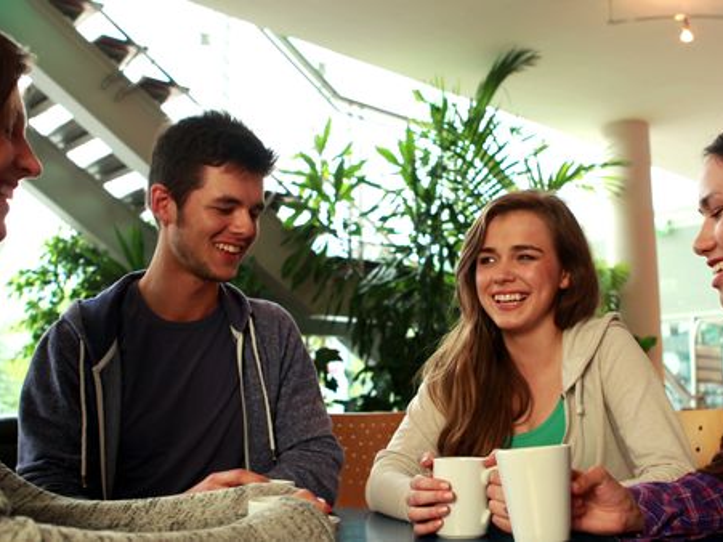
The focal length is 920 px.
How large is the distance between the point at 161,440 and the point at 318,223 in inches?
131

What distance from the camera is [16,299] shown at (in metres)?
5.44

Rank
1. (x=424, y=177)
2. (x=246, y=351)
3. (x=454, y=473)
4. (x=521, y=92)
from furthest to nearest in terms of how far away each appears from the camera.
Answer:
(x=521, y=92) → (x=424, y=177) → (x=246, y=351) → (x=454, y=473)

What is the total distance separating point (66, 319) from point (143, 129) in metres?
3.47

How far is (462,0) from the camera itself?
5647 millimetres

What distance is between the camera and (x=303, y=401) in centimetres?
187

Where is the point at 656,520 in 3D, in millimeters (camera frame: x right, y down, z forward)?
(389, 328, 1206)

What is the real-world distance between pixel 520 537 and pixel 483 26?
545cm

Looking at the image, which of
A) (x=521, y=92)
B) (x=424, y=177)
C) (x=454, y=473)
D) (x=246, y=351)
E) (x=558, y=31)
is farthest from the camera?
(x=521, y=92)

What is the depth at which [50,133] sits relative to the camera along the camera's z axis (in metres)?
5.28

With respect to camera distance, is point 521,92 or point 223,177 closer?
point 223,177

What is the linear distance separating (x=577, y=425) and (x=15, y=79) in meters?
1.25

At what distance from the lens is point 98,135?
16.6 feet

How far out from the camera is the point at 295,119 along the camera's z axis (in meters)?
6.18

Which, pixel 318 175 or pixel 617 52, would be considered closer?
pixel 318 175

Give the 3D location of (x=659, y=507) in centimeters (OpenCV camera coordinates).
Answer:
(40, 32, 122)

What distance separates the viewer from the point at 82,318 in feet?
5.89

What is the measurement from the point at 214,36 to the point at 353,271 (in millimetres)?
1861

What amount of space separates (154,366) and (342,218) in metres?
3.34

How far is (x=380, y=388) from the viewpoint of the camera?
4870 mm

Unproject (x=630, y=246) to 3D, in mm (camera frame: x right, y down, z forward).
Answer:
(2370, -219, 8064)

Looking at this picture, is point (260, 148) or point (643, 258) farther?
point (643, 258)

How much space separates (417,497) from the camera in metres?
1.17
